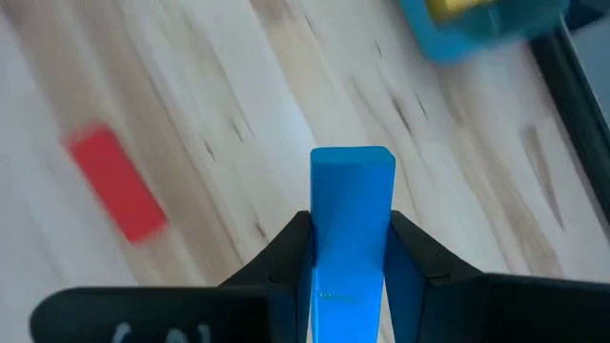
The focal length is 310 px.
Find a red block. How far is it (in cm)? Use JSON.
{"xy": [134, 210], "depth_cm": 22.7}
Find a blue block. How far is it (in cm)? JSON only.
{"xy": [353, 171], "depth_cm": 8.4}
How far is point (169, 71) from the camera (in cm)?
24.6
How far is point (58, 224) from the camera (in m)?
0.231
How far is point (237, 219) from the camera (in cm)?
24.9
